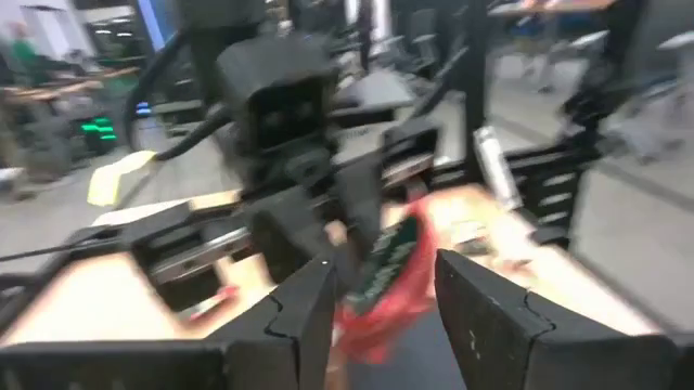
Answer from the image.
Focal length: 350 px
**Question:** Give the depth of the sachet at (380, 283) relative to the camera. (in millimeters)
**Answer:** About 130mm

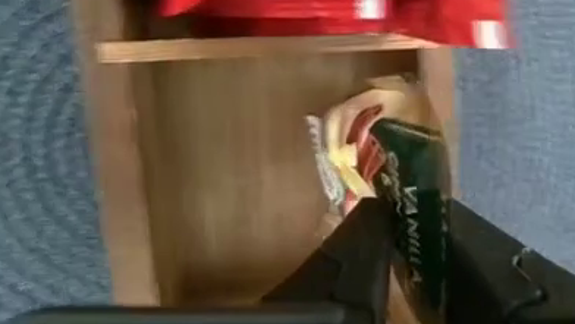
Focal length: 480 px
**Question:** Give the depth of point (484, 28) relative to the camera. (in millimeters)
**Answer:** About 71mm

